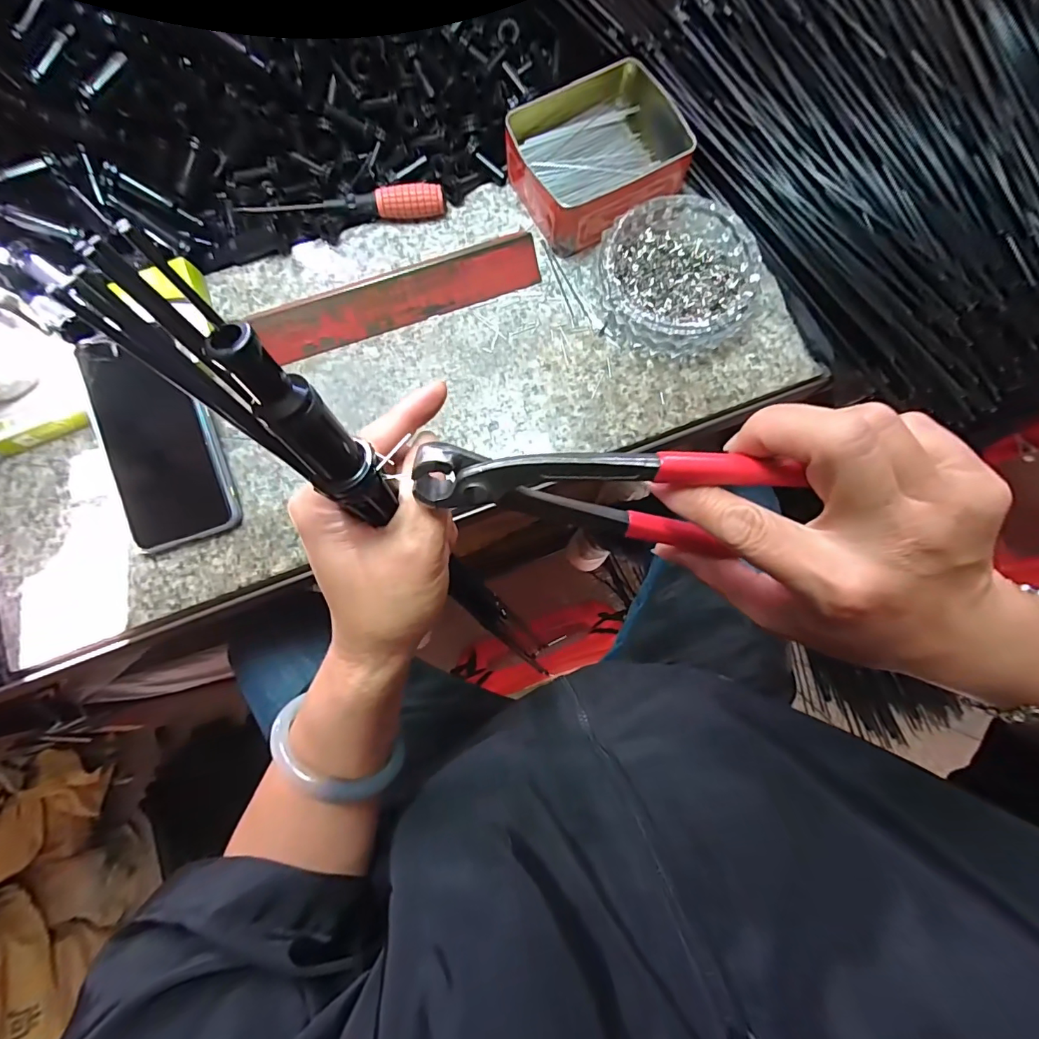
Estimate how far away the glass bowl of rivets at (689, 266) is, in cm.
36.3
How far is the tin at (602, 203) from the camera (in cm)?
37.4
